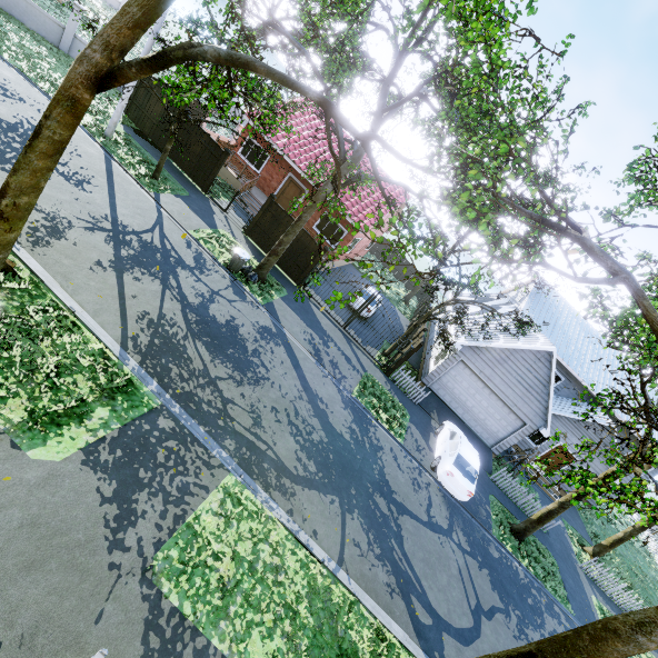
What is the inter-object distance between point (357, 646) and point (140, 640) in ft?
14.9

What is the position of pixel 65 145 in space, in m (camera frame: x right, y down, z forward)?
(-4.75, -3.30, 6.65)

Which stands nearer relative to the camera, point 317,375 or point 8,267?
point 8,267

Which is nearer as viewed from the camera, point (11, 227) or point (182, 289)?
point (11, 227)

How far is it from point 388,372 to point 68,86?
15740mm

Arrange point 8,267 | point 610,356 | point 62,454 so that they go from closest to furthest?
point 62,454 < point 8,267 < point 610,356

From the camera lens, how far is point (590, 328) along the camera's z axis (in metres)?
27.6

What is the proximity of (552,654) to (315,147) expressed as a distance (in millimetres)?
25585

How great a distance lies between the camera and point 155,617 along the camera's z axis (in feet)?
18.0

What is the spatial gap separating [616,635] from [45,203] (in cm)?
1577

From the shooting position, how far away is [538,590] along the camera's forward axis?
13.8m

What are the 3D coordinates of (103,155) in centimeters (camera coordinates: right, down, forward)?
(-938, -724, 1536)

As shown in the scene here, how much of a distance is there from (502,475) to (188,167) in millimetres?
23048

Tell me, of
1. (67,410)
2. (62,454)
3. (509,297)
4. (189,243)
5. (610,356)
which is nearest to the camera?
(62,454)

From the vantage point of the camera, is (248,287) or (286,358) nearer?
(286,358)

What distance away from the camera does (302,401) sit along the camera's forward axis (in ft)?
40.3

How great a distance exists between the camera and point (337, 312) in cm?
2009

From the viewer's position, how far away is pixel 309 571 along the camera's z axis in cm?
786

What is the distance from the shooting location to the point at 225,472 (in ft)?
27.2

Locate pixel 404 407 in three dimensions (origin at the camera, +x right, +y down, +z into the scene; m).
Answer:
(3.69, 3.85, 17.20)

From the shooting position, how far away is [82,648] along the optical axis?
15.7 feet

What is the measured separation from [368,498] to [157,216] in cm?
1331

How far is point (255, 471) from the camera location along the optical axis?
889 cm
